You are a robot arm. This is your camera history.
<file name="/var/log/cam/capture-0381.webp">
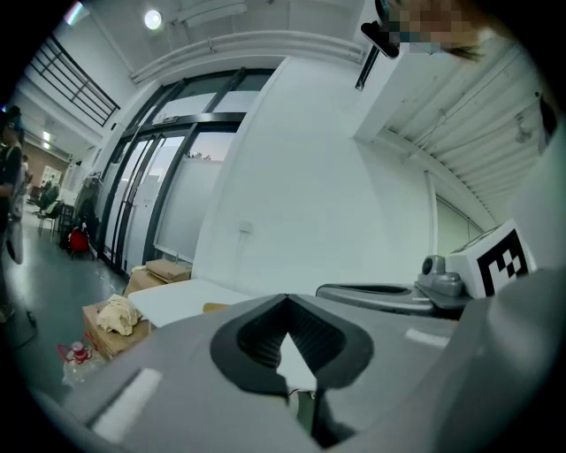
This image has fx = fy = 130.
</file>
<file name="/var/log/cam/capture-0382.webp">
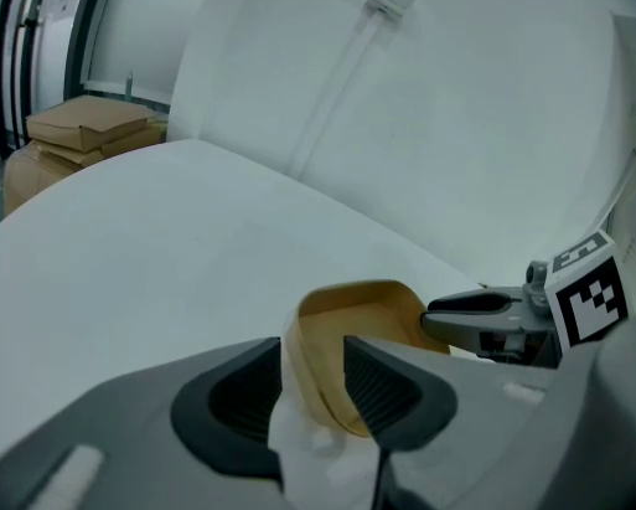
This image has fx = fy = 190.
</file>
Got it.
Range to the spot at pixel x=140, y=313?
11.0 centimeters.

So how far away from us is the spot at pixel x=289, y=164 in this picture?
44.4 centimeters.

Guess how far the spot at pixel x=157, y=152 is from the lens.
25.4 centimeters.

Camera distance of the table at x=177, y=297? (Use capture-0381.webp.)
54.9 centimeters.

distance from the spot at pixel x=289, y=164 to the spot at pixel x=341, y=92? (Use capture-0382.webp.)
21.3 centimeters.

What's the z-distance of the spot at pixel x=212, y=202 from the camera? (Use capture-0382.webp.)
23.8 centimeters.

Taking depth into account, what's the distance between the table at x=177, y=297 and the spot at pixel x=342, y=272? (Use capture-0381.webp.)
109.3 centimeters.

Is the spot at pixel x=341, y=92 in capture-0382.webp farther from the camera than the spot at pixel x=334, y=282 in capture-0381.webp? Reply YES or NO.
NO.

